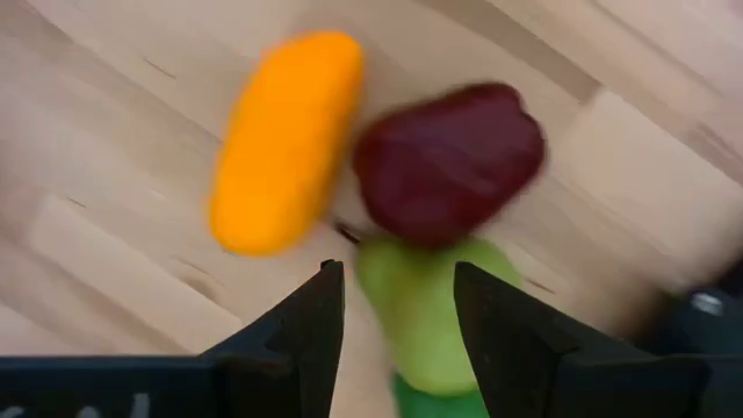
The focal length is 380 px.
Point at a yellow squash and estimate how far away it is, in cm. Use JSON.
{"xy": [293, 114], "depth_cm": 16.6}
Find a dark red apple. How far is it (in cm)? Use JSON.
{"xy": [449, 155], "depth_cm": 14.9}
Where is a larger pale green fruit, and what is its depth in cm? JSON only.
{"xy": [406, 274], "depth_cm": 17.6}
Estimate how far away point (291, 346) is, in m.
0.060
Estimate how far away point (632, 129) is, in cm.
19.5
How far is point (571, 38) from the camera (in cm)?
18.9
